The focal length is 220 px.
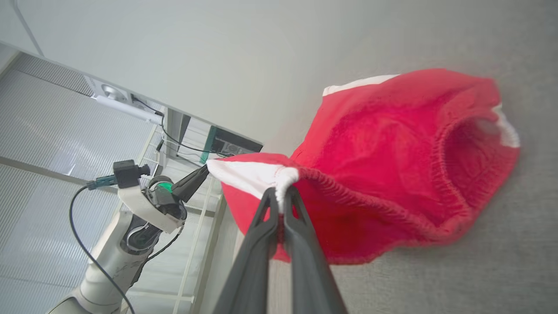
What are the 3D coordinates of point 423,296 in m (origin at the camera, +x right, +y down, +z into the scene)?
(0.115, 0.097, 0.167)

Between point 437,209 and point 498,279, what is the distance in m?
0.055

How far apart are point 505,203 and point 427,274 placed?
7.6 cm

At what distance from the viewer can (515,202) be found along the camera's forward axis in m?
0.131

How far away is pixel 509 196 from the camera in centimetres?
13.4

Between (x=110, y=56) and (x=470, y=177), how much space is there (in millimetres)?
978

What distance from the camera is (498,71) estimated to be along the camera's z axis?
169mm

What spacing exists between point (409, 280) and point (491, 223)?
7.8 centimetres

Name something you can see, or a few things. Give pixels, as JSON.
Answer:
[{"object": "gathered garment", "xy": [392, 152]}]

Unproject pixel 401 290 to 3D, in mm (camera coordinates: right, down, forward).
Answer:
(108, 101, 184)

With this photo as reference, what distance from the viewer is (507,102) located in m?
0.154

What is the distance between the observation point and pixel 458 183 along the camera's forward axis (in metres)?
0.164

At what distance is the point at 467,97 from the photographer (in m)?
0.169

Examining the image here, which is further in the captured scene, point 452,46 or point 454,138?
point 452,46

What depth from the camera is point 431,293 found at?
161 mm

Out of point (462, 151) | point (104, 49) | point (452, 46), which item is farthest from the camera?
point (104, 49)

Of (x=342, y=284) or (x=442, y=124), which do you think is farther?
(x=342, y=284)

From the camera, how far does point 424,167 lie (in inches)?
6.77
